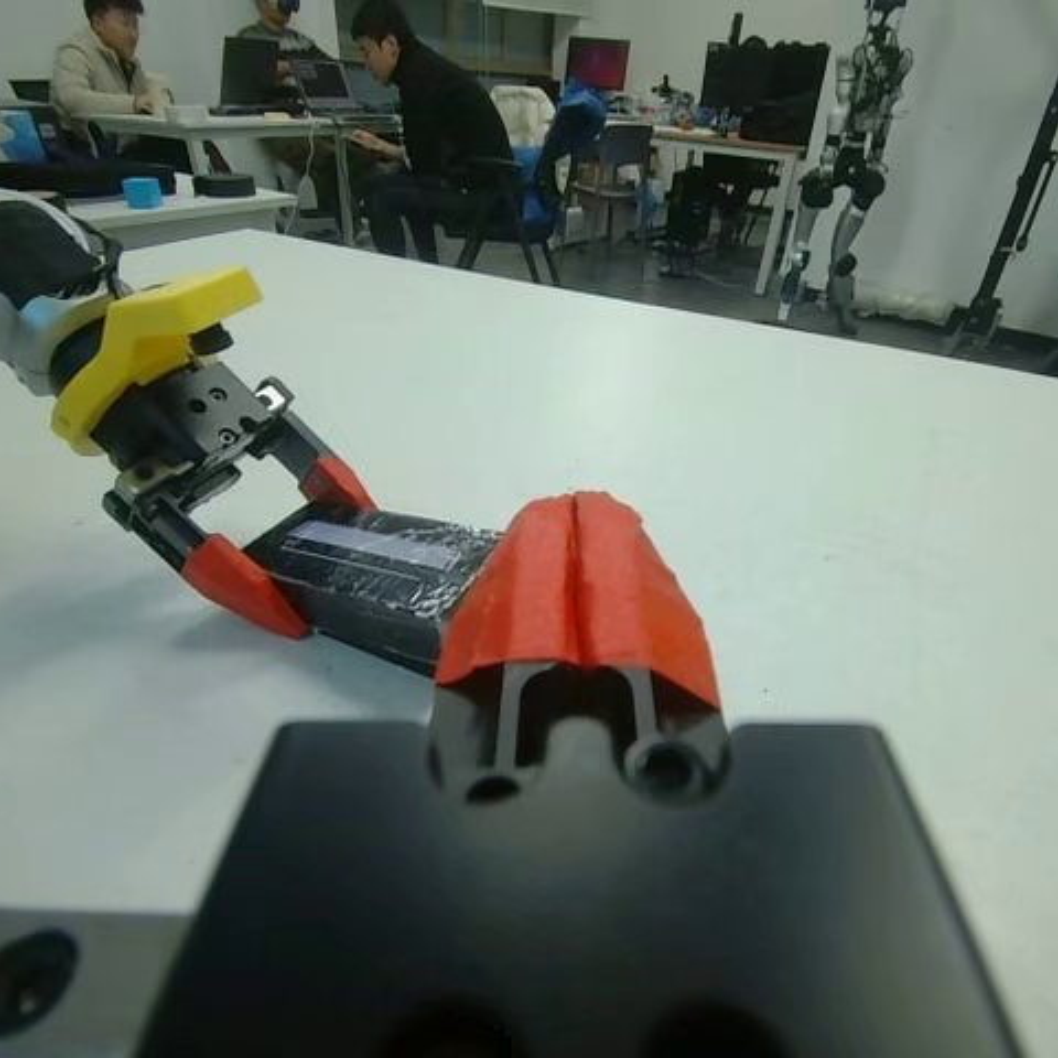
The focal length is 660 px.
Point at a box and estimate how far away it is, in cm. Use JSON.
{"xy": [378, 578], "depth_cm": 25.2}
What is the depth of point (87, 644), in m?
0.26
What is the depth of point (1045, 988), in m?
0.18
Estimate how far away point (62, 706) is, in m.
0.23
